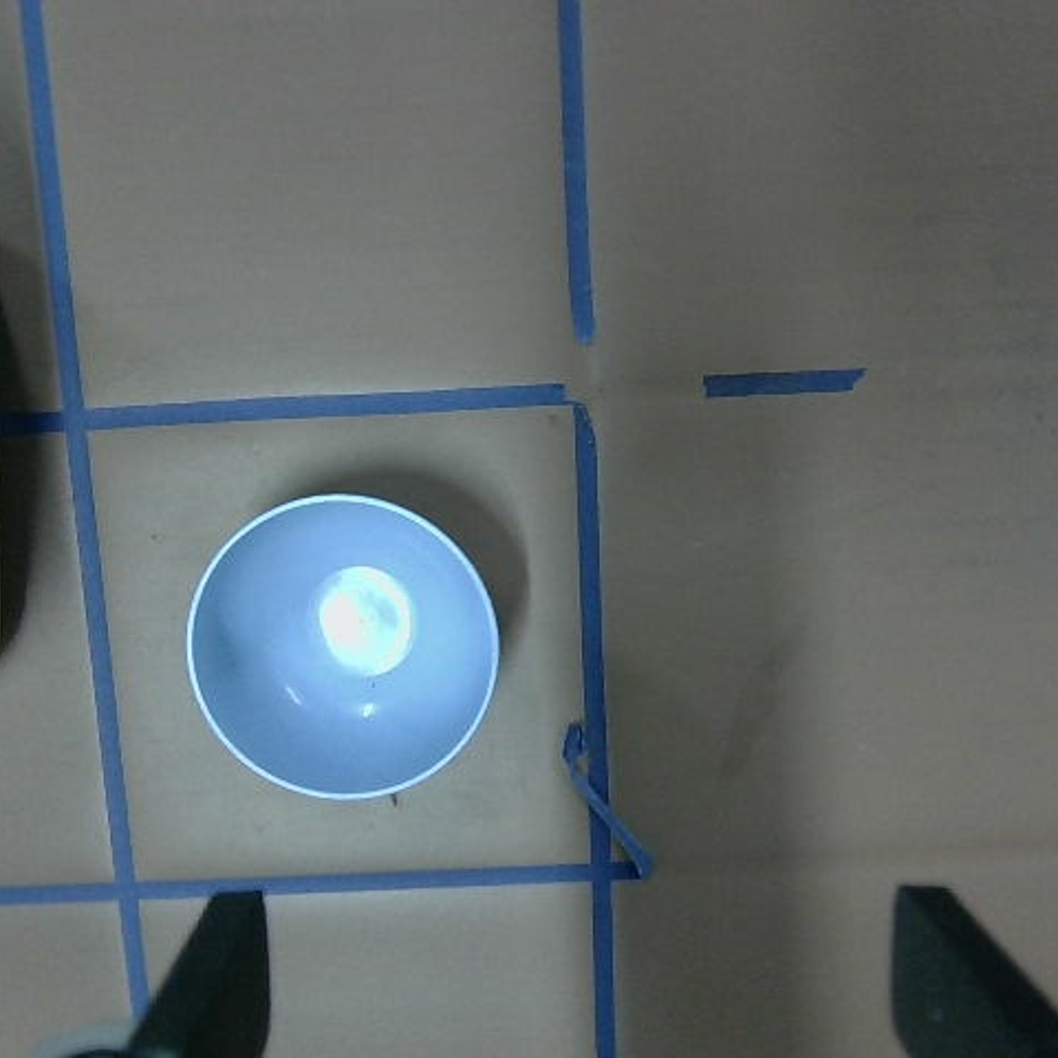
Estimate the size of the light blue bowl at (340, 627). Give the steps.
Real size: about 13.6 cm
Opposite edges: (233, 537), (453, 757)
Size in the image = sqrt((453 - 233)^2 + (757 - 537)^2) = 311 px
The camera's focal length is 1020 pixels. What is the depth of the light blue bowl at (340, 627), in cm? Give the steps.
Distance from the camera = focal length * real size / size in the image = 1020 * 13.6 / 311 = 44.6 cm
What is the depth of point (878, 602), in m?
0.487
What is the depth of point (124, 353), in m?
0.475
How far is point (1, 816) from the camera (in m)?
0.511
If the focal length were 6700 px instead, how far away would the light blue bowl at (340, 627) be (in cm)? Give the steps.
Distance from the camera = focal length * real size / size in the image = 6700 * 13.6 / 311 = 293.0 cm
